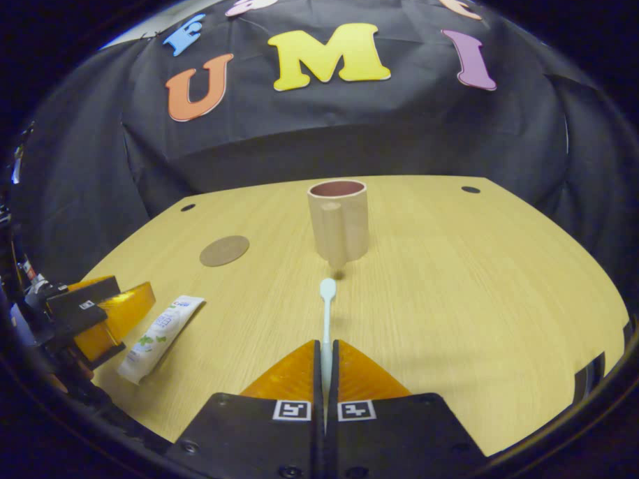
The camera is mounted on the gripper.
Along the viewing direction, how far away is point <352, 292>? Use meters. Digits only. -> 0.246
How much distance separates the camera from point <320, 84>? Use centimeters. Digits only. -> 49.6
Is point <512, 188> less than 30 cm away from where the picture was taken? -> No
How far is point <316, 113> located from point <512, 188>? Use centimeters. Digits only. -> 69.1
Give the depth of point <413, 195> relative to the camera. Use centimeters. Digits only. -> 46.9
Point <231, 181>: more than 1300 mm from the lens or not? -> No
